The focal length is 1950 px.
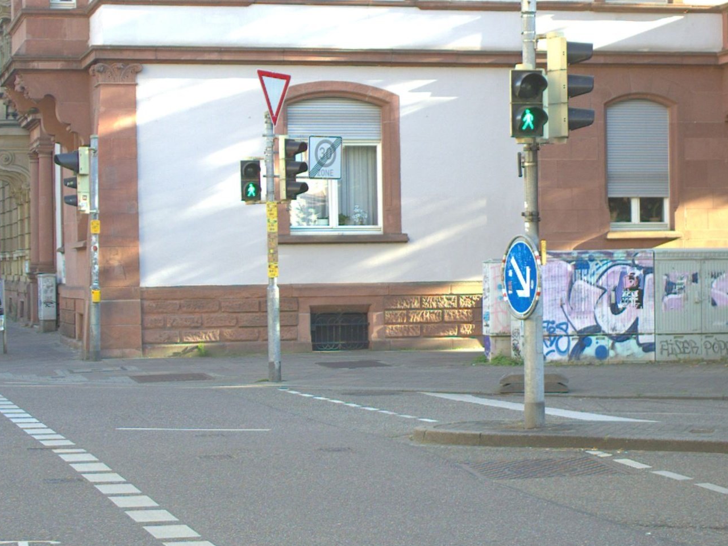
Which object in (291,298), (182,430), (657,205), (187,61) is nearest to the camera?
(182,430)

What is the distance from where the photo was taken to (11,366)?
1159 inches

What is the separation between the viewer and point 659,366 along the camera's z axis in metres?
27.2

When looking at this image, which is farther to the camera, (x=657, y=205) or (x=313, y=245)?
(x=657, y=205)

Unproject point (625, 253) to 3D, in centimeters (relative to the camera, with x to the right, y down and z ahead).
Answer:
(375, -28, 2791)

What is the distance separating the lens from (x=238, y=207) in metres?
31.1

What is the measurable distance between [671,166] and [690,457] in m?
18.7

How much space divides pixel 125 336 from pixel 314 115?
186 inches

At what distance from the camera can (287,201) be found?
31295mm

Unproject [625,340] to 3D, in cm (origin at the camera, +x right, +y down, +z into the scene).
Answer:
(374, 96, 2793)

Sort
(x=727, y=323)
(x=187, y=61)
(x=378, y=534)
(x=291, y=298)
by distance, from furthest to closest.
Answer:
(x=187, y=61)
(x=727, y=323)
(x=291, y=298)
(x=378, y=534)

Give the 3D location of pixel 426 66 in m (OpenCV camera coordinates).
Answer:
(1.02, -3.35, 31.82)

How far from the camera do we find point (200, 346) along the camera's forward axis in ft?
101

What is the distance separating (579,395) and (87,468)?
35.0ft

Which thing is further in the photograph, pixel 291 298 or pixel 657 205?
pixel 657 205

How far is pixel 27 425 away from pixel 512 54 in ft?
51.6

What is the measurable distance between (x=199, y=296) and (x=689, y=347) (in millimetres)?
7799

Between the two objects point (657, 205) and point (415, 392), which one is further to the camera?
point (657, 205)

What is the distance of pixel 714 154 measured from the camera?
32884mm

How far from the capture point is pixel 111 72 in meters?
31.0

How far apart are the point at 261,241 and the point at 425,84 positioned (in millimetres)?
3730

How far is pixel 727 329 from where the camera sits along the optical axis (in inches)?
1111

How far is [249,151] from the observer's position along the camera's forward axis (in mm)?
31091
